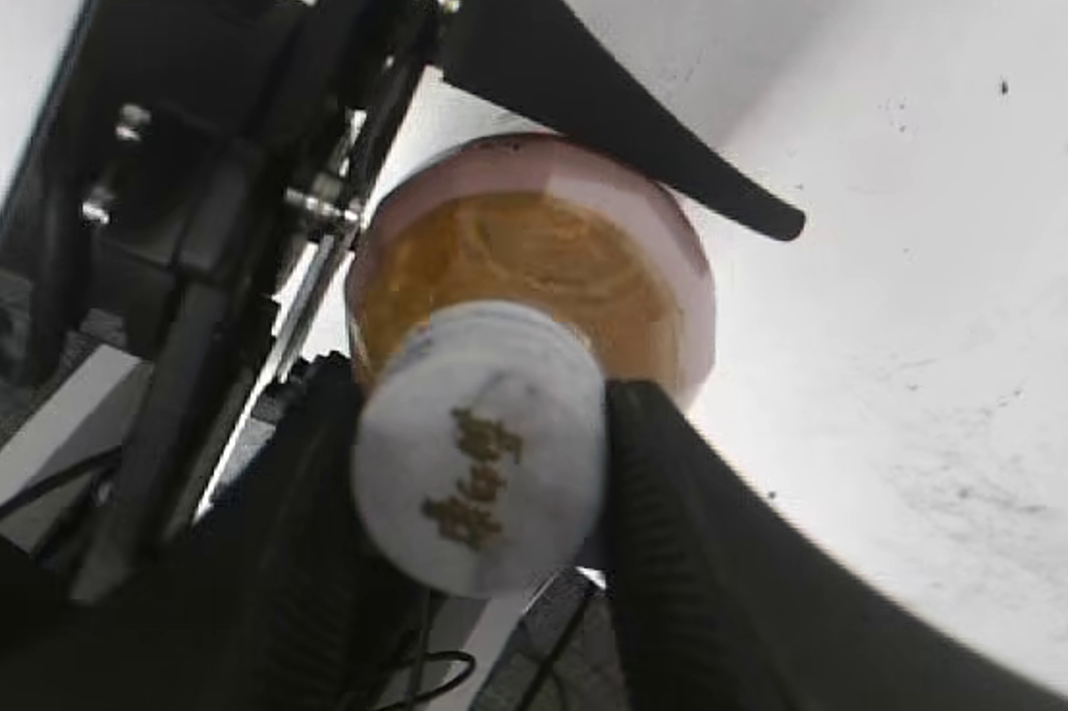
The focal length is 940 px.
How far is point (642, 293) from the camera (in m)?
0.14
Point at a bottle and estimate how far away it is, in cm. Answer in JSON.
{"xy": [527, 272], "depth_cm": 13.5}
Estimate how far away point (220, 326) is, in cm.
14.3
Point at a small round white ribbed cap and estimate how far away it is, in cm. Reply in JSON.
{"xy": [480, 446], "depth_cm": 10.2}
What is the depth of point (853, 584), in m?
0.08
